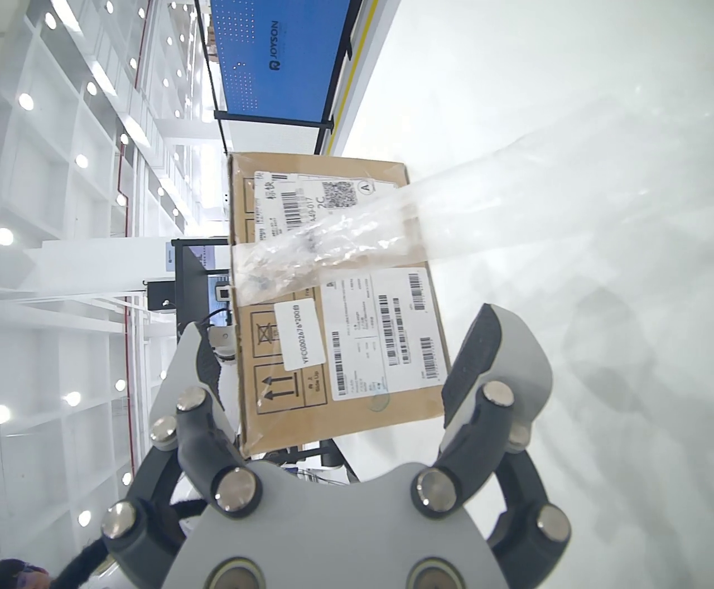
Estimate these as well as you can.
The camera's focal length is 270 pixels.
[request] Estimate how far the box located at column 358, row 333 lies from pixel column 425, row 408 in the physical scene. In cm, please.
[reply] Approximately 7.7 centimeters.
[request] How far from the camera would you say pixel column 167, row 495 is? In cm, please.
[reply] Maybe 7.0 centimeters.
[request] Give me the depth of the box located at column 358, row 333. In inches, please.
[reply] Looks like 8.1 inches.
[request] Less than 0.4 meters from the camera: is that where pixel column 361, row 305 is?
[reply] yep
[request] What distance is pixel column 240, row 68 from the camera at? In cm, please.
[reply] That's 195.2 centimeters.
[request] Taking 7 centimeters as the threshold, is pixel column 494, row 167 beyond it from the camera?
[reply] yep
